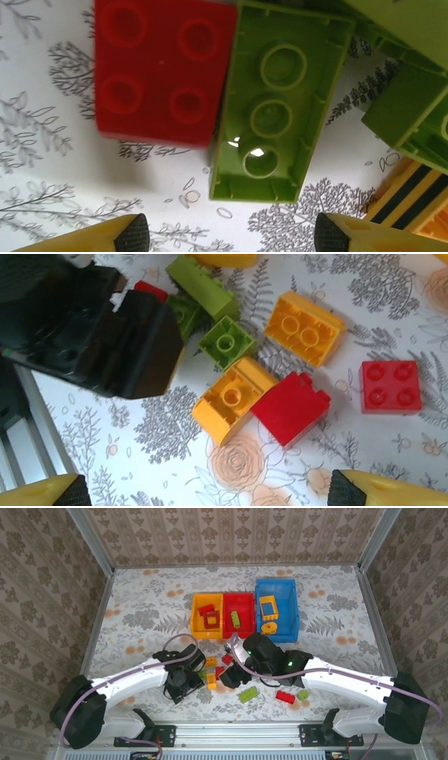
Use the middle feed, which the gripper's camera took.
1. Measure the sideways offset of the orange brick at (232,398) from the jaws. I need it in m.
0.019 meters right.
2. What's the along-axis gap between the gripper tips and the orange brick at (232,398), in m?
0.133 meters.
